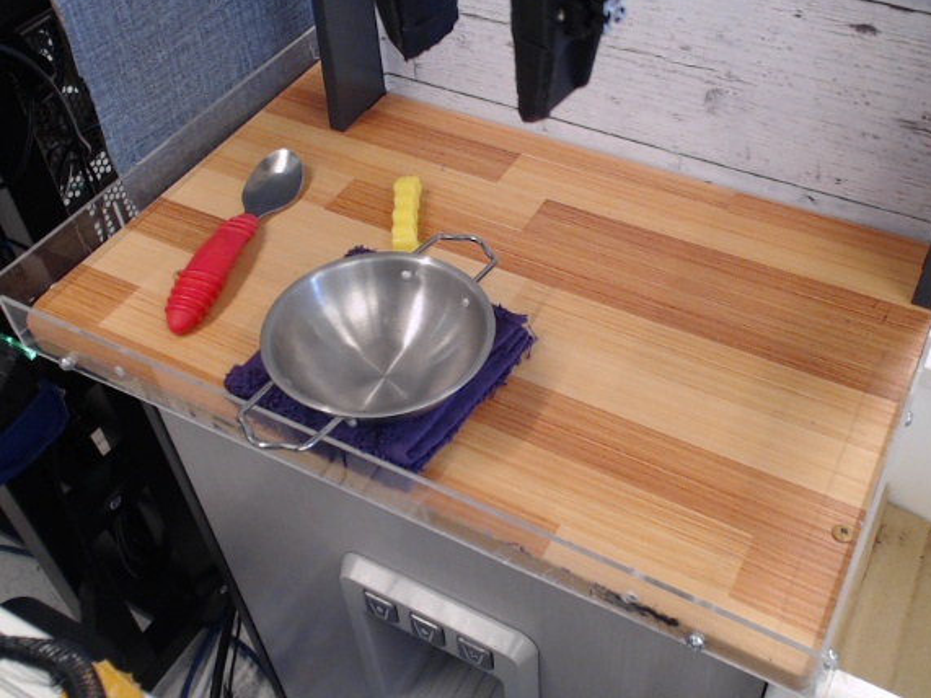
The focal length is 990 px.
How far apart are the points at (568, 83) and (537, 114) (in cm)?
1.6
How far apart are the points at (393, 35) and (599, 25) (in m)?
0.086
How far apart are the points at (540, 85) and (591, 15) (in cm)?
2.8
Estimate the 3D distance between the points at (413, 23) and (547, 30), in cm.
7.0
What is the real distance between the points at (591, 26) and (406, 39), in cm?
7.9
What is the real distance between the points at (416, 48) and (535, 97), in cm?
5.8
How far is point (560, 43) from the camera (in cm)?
27.6
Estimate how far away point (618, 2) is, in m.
0.269
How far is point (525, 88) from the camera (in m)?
0.295
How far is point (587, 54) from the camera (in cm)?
30.2
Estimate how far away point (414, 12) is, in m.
0.321
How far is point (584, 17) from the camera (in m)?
0.270
